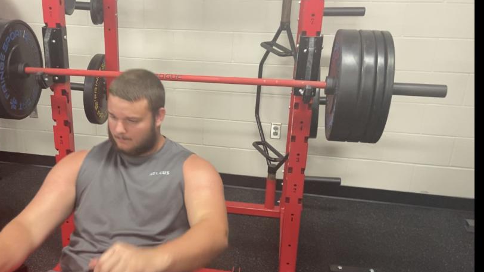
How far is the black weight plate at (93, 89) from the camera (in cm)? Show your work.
Edges: (95, 54), (96, 124)
Physical span ≈ 34.0 cm
Apparent span = √((96 − 95)² + (124 − 54)²) = 70 px
Focal length ≈ 450 px
Depth = focal length × physical span ÷ apparent span = 450 × 34.0 ÷ 70 = 218.6 cm
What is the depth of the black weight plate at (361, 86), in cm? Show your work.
Edges: (361, 30), (363, 142)
Physical span ≈ 36.6 cm
Apparent span = √((363 − 361)² + (142 − 30)²) = 112 px
Depth = focal length × physical span ÷ apparent span = 450 × 36.6 ÷ 112 = 147.1 cm
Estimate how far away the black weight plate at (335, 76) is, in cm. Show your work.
Edges: (342, 29), (340, 141)
Physical span ≈ 37.1 cm
Apparent span = √((342 − 340)² + (141 − 29)²) = 112 px
Depth = focal length × physical span ÷ apparent span = 450 × 37.1 ÷ 112 = 149.1 cm
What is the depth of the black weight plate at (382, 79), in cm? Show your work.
Edges: (384, 30), (378, 141)
Physical span ≈ 36.0 cm
Apparent span = √((384 − 378)² + (141 − 30)²) = 111 px
Depth = focal length × physical span ÷ apparent span = 450 × 36.0 ÷ 111 = 145.9 cm
